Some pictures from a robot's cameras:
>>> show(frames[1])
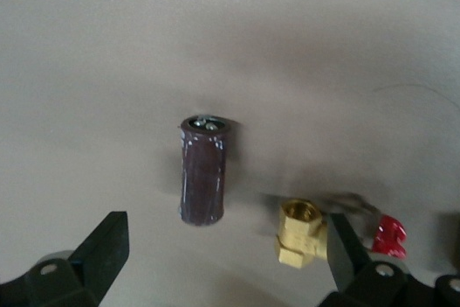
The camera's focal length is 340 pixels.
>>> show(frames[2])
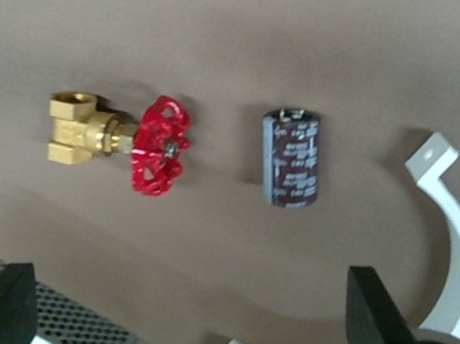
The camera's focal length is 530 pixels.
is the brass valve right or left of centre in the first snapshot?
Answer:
right
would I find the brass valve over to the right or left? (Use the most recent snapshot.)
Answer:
left
